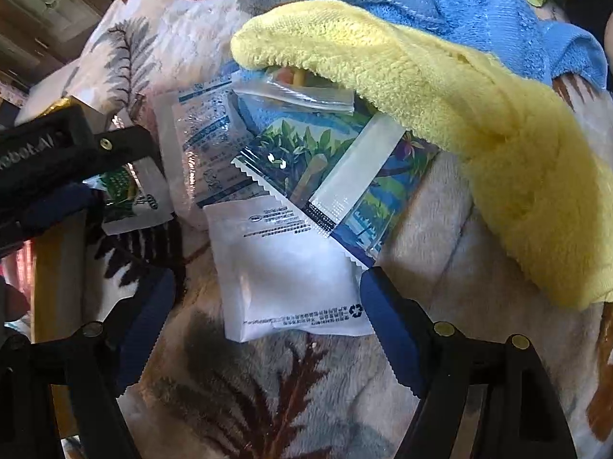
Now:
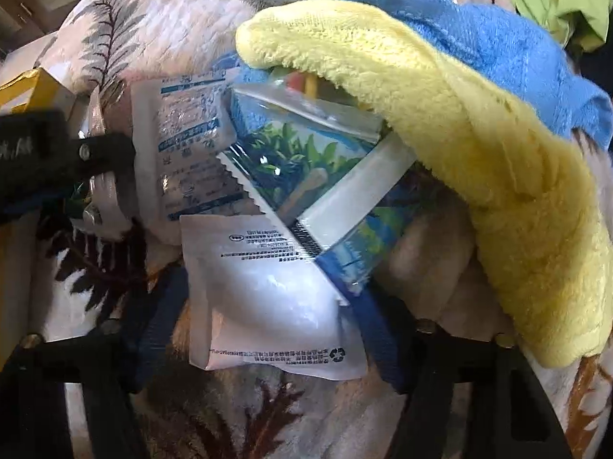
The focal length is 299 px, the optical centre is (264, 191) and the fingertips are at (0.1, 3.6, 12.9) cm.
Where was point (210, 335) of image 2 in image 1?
[242, 308]
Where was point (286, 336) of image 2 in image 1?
[308, 298]
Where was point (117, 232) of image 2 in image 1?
[155, 225]
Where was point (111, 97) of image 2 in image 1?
[137, 112]
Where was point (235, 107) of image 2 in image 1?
[241, 104]
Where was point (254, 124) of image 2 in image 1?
[259, 116]
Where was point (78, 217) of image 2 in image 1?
[120, 218]
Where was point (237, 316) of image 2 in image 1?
[263, 288]
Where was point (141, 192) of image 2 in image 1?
[173, 190]
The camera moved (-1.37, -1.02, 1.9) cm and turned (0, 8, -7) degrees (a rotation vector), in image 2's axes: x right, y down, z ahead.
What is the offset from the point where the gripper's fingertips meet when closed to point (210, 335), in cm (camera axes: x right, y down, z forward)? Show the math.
Match in image 1: (242, 308)
Lens distortion: too large to triangulate
Estimated depth ≈ 11.9 cm
Right of the camera ≈ -2.4 cm
Down from the camera ≈ 6.3 cm
Offset = (right, down, depth) - fingertips = (-2.4, 6.3, 11.9) - (0.1, 3.6, 12.9) = (-2.5, 2.7, -1.0) cm
Is that point where the fingertips would close? no
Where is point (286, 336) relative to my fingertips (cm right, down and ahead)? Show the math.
Match in image 1: (308, 298)
Lens distortion: too large to triangulate
Estimated depth ≈ 11.1 cm
Right of the camera ≈ 0.9 cm
Down from the camera ≈ 5.9 cm
Offset = (right, down, depth) - fingertips = (0.9, 5.9, 11.1) - (0.1, 3.6, 12.9) = (0.8, 2.3, -1.8) cm
Is that point where the fingertips would close? maybe
